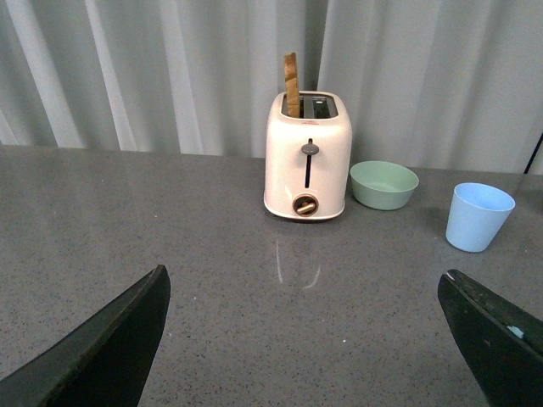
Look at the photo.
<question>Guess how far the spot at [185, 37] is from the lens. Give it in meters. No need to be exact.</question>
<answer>~0.63 meters</answer>
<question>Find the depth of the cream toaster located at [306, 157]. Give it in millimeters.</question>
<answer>~481 millimeters</answer>
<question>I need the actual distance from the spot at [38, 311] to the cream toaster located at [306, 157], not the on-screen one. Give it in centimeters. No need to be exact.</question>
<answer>~39 centimeters</answer>
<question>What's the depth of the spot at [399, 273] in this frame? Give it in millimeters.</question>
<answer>~461 millimeters</answer>
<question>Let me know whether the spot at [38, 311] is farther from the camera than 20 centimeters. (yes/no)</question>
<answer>Yes</answer>
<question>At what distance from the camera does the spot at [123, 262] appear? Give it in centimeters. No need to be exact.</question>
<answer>~47 centimeters</answer>
